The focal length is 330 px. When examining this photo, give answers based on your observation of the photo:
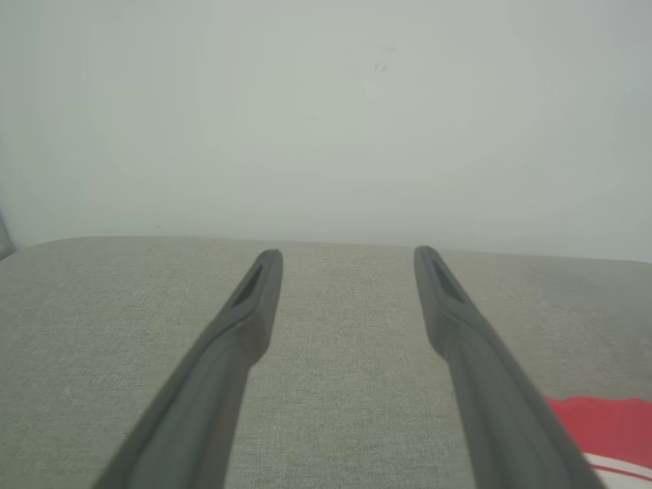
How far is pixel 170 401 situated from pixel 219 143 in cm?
59.7

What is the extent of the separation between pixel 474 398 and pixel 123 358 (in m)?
0.314

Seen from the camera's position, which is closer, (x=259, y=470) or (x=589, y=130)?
(x=259, y=470)

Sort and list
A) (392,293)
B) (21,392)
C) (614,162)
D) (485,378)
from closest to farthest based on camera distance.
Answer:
1. (485,378)
2. (21,392)
3. (392,293)
4. (614,162)

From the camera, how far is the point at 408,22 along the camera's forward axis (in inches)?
19.96

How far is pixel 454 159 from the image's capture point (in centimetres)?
61.5

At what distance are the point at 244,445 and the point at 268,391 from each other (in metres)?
0.043

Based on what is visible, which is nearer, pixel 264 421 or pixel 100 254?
pixel 264 421

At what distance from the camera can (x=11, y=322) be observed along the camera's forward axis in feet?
1.094

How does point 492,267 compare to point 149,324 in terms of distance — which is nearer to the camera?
point 149,324

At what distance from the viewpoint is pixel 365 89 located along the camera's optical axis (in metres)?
0.557

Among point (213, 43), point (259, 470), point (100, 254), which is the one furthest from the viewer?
point (213, 43)

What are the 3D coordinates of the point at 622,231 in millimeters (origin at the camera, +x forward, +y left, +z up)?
(711, -708, 30)

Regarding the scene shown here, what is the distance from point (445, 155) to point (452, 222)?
14.7cm

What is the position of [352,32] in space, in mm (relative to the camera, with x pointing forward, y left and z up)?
(516, -41, 338)

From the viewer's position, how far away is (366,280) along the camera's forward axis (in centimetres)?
41.7

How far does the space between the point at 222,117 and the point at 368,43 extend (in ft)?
0.893

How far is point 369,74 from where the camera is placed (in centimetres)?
54.5

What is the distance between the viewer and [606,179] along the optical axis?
0.644 meters

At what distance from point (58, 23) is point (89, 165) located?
8.69 inches

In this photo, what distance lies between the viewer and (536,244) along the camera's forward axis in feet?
2.353

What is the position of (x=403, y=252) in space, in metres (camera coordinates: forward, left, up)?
(0.490, -0.116, -0.012)

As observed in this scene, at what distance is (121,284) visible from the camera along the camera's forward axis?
389mm
